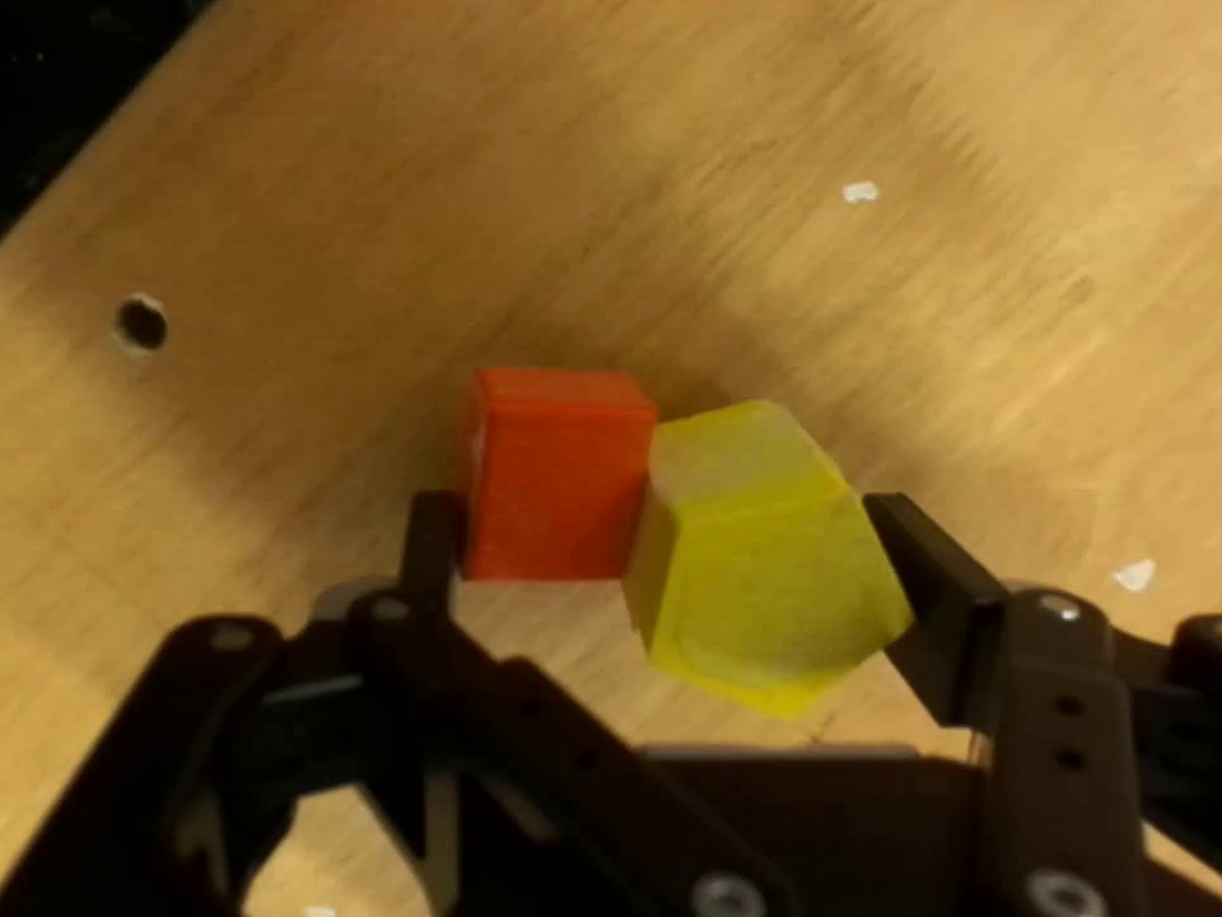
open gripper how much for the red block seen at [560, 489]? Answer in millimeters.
around 28 millimeters
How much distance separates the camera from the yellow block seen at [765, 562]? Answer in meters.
around 0.14 meters
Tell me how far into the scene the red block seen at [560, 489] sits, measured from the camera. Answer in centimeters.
around 15 centimeters
